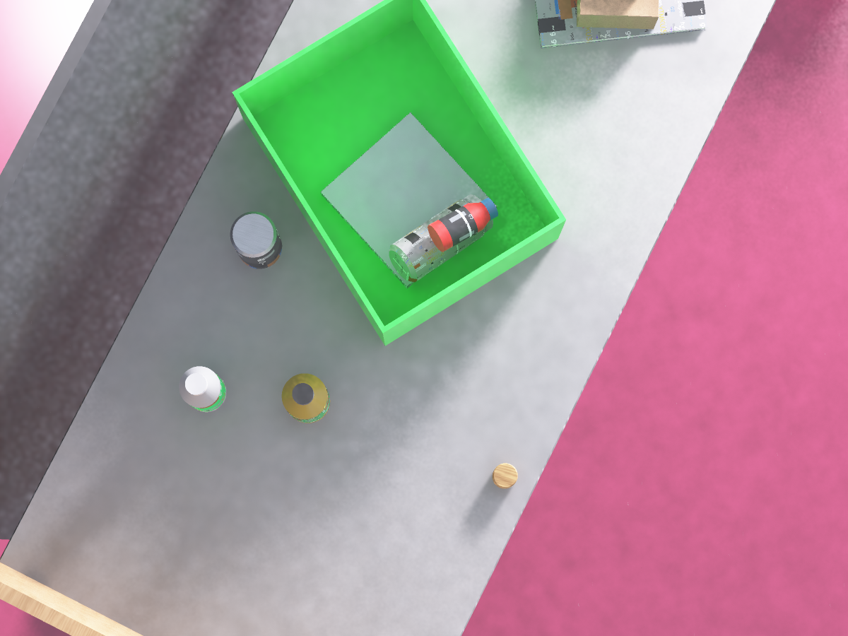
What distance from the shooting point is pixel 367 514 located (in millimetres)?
2949

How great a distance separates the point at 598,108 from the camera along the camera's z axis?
9.909 feet

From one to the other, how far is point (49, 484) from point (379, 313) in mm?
539

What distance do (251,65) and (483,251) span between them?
0.849 meters

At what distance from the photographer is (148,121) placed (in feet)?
10.144

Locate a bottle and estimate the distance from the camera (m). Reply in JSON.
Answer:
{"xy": [202, 389], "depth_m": 2.824}

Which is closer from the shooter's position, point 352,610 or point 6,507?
point 352,610

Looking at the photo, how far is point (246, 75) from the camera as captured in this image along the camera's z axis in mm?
3653

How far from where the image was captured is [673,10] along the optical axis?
9.919ft

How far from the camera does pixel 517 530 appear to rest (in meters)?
3.856

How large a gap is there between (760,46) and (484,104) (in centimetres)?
125.8

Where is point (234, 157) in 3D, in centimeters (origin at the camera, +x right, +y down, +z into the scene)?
(-28.1, -23.8, 301.1)

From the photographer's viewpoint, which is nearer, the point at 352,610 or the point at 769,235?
the point at 352,610

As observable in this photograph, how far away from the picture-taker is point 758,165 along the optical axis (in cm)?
393.9

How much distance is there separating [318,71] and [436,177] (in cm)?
23.3

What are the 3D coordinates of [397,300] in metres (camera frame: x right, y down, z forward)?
(-0.039, -0.025, 2.983)

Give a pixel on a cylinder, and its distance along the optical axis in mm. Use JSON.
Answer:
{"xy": [504, 475], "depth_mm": 2922}

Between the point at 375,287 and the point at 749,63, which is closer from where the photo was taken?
the point at 375,287

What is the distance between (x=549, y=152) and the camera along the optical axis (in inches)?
118.60
